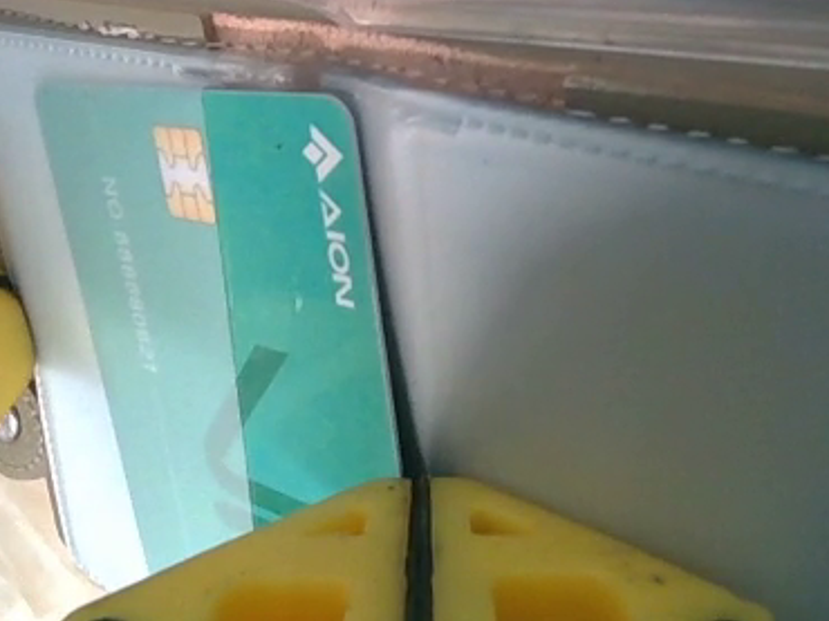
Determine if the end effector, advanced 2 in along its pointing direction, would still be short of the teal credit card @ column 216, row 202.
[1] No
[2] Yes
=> [1] No
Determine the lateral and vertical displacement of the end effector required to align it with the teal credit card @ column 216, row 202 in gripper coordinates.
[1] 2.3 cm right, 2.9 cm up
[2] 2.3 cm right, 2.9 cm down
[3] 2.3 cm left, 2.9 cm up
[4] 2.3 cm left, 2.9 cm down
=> [3] 2.3 cm left, 2.9 cm up
